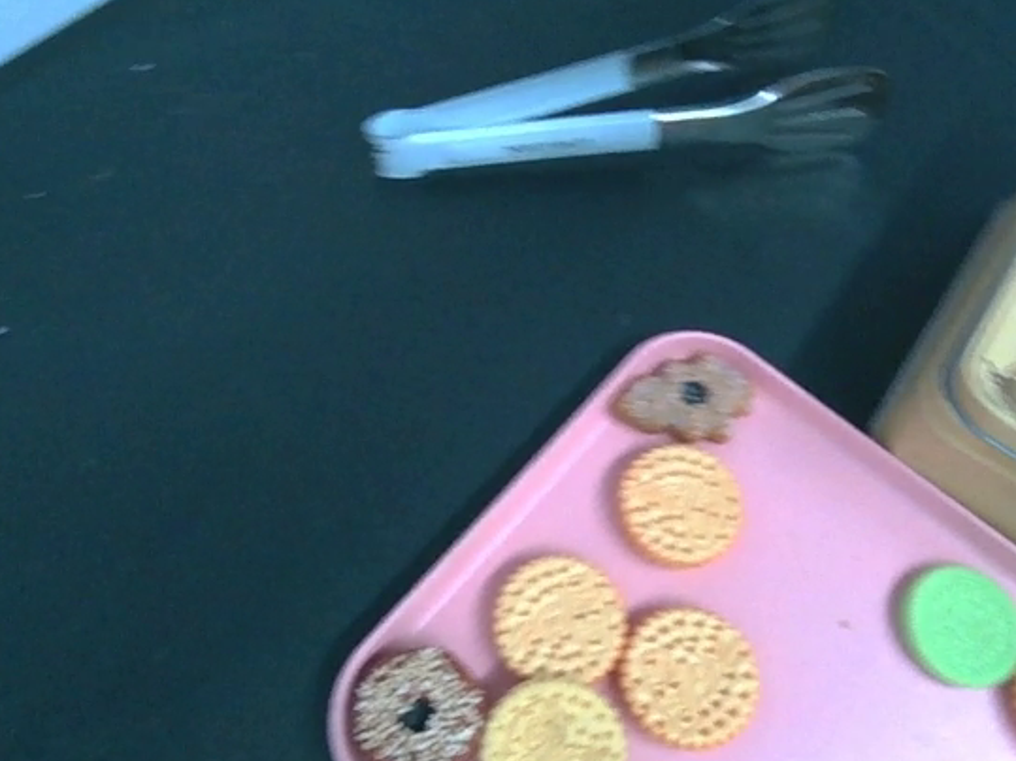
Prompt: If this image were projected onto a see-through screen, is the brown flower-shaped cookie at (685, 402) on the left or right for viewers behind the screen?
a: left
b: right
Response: a: left

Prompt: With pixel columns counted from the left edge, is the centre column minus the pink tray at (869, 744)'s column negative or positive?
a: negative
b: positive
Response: a: negative

